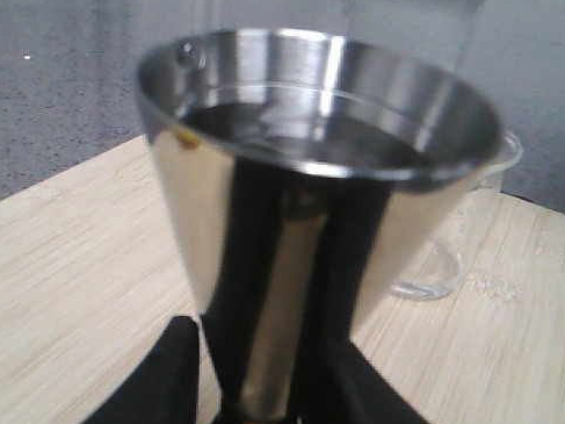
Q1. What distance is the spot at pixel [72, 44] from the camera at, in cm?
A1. roughly 46 cm

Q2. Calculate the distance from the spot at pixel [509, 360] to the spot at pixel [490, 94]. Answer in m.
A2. roughly 0.34 m

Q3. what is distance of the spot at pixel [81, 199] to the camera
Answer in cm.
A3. roughly 25 cm

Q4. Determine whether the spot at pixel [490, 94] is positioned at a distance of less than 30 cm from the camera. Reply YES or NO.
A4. NO

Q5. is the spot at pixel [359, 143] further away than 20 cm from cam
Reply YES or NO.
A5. NO

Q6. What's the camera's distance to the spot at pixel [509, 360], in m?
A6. roughly 0.21 m

